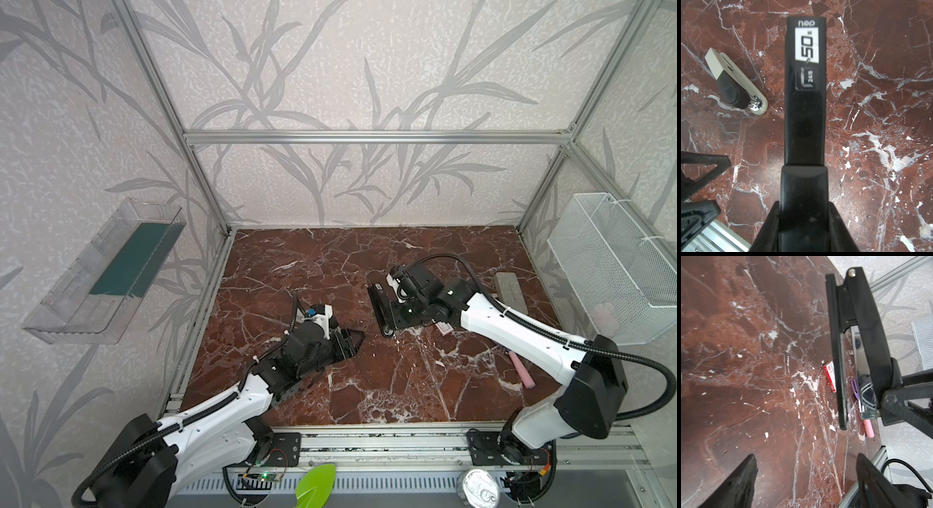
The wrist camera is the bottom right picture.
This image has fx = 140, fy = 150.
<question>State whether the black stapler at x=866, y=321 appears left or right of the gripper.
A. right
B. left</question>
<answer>A</answer>
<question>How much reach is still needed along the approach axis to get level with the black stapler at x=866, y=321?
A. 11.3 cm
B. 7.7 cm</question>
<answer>B</answer>
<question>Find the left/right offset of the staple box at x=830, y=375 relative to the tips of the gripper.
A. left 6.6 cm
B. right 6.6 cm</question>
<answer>B</answer>
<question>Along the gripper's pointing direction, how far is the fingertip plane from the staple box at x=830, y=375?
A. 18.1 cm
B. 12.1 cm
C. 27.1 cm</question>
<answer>C</answer>
